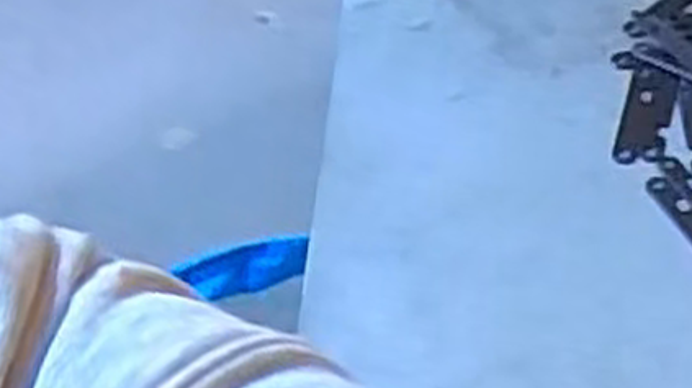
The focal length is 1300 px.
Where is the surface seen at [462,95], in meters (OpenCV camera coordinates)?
(0.043, -0.036, 0.481)

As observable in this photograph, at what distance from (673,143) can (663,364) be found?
9.4 centimetres

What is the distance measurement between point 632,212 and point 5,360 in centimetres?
21.0

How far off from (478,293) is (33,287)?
147 mm

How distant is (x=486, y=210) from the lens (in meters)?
0.436

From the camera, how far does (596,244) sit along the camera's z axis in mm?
420

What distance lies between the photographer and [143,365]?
0.995 ft

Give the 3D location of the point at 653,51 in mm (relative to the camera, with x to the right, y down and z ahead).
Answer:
(116, -54, 482)

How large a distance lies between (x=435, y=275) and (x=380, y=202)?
4.0 cm

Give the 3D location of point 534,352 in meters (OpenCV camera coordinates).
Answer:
(0.057, 0.048, 0.392)

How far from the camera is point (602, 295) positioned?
0.406 meters

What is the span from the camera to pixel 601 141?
1.483ft

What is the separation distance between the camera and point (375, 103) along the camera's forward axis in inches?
18.88

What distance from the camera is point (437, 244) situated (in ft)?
1.409

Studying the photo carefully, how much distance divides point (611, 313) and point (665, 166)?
0.067 metres

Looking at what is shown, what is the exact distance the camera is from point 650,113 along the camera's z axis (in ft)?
1.514

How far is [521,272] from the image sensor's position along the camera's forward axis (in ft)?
1.361
